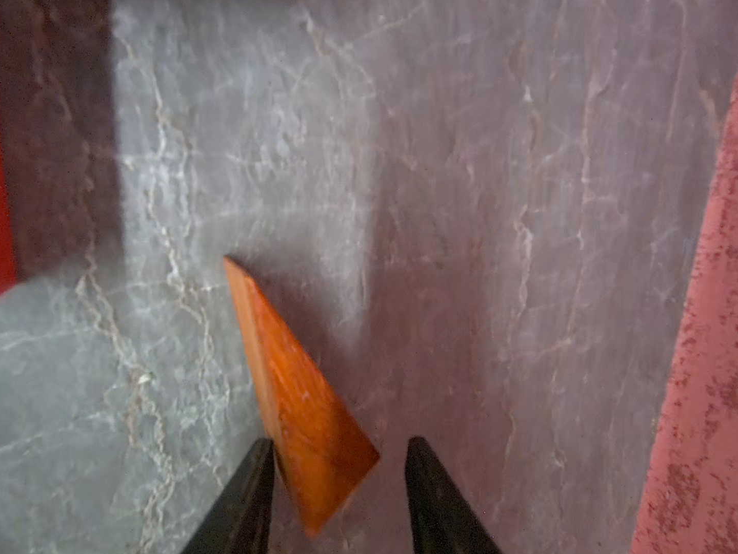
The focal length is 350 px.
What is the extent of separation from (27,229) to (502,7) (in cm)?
15.5

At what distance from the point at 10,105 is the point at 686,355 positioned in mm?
377

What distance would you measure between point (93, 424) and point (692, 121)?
30.0cm

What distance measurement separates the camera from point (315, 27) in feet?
0.30

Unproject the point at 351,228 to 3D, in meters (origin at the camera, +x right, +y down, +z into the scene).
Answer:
(-0.006, -0.015, 0.109)

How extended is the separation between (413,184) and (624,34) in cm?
12.8

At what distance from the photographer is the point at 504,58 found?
5.04 inches

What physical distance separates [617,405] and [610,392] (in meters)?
0.02

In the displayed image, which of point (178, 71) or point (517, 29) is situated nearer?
point (178, 71)

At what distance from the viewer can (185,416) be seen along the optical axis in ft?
0.31

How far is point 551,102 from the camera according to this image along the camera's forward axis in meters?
0.14

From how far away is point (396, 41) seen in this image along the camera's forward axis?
0.10 meters

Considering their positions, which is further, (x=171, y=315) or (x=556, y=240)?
(x=556, y=240)

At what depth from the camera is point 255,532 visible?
8.2 centimetres

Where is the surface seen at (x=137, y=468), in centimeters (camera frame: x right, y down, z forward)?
(-6.3, 4.8, 9.0)

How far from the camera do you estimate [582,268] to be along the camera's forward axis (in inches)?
7.08

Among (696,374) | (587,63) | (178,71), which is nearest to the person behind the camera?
(178,71)

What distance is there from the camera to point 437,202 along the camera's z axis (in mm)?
125

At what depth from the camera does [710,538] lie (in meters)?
0.27

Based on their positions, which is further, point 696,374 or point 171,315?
point 696,374

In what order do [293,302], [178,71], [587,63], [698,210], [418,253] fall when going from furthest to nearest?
[698,210]
[587,63]
[418,253]
[293,302]
[178,71]

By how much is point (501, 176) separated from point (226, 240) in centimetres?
10.6

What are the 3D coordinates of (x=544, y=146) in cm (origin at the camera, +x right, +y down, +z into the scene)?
(7.1, -5.0, 14.8)
